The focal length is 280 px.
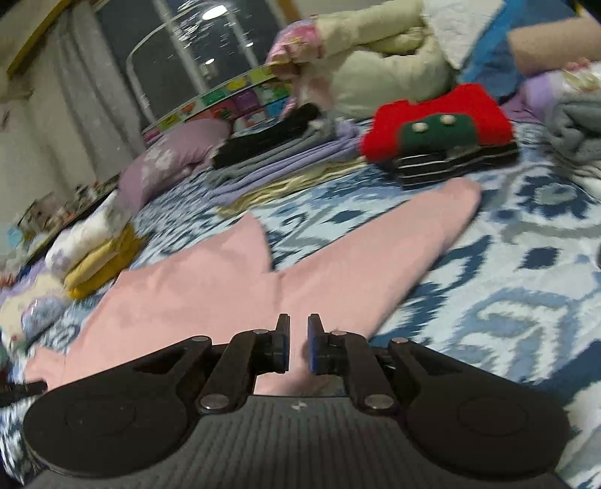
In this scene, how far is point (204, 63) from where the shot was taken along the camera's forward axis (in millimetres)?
1415

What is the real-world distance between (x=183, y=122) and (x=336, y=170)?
5.215ft

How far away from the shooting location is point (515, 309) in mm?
130

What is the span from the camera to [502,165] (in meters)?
0.269

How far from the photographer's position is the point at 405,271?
0.187 meters

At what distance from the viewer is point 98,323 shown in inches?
13.30

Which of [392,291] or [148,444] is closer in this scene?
[148,444]

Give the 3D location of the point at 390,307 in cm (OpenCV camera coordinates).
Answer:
(6.0, 3.4, 17.3)

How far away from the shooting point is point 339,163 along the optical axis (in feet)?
1.398

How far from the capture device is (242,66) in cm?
142.8

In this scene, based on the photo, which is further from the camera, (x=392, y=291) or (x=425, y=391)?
(x=392, y=291)

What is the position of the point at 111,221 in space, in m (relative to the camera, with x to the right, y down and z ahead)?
(-0.388, -0.072, 0.489)

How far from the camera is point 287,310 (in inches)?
8.40

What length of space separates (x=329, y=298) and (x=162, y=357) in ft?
0.477

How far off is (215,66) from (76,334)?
172.0 cm

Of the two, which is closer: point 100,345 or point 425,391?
point 425,391

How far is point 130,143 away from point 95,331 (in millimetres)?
1774
